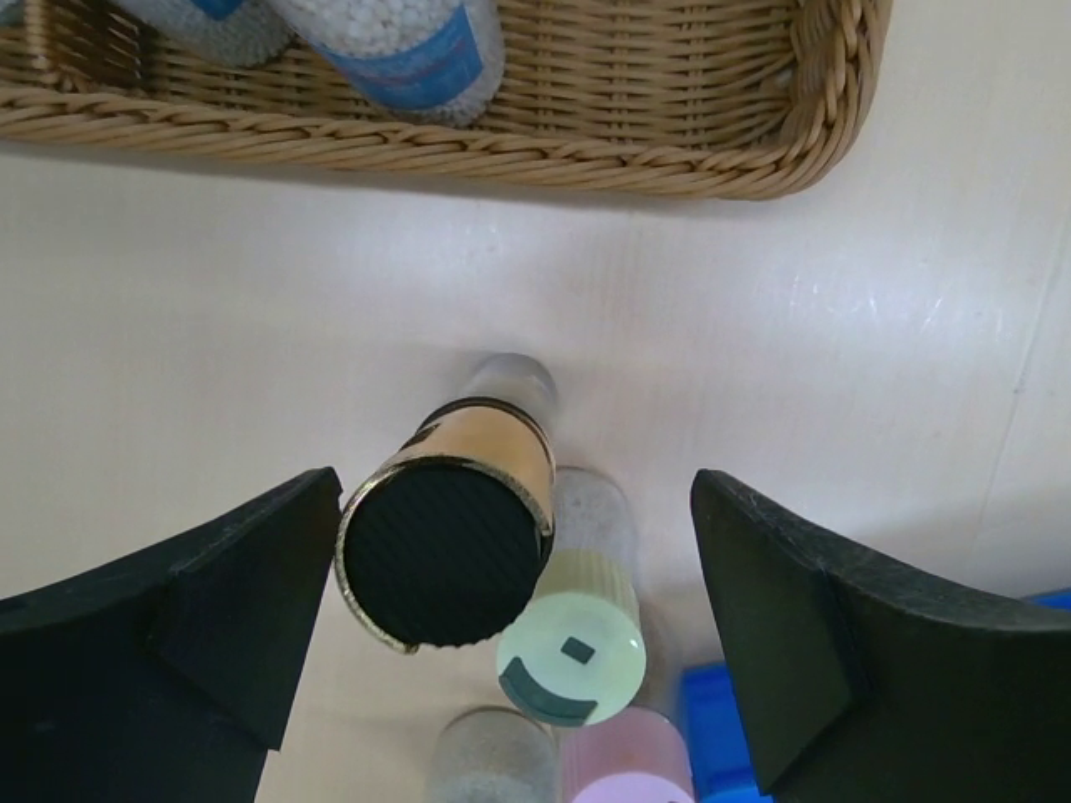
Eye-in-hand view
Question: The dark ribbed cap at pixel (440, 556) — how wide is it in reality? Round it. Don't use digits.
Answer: four centimetres

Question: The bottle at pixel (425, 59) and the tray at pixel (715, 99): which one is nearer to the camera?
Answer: the bottle

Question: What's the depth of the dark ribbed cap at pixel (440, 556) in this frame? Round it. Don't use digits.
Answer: thirteen centimetres

